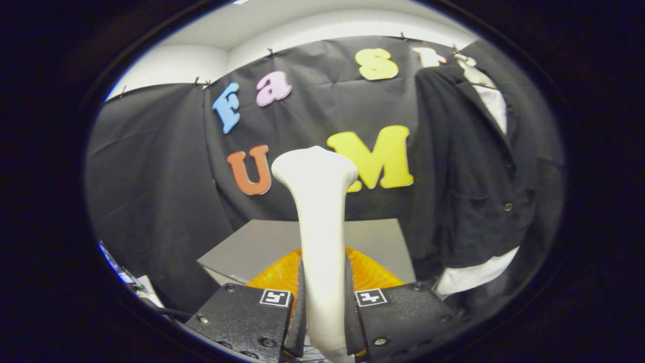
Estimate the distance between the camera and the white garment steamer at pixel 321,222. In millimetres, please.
119

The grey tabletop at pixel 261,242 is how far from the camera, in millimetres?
400

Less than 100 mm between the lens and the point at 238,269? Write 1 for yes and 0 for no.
0

